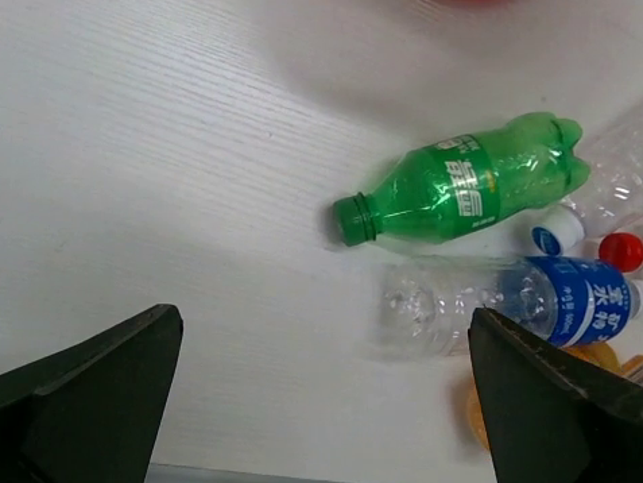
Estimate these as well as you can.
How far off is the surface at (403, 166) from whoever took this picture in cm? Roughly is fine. around 32 centimeters
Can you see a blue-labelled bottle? yes
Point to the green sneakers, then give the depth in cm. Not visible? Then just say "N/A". N/A
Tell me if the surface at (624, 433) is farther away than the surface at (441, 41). no
